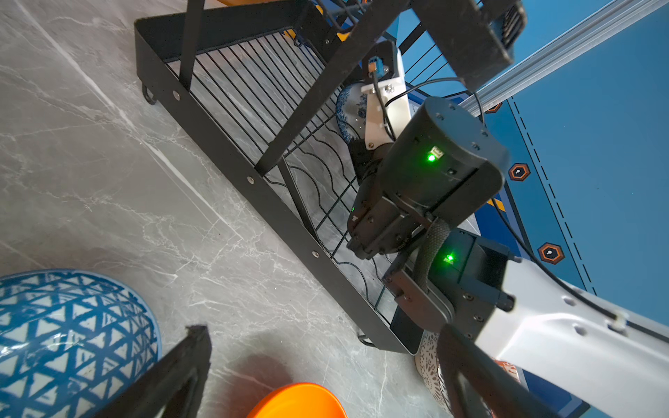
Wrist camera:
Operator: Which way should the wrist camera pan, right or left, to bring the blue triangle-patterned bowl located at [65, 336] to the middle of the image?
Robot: left
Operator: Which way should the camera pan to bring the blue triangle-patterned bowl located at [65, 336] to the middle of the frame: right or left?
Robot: left
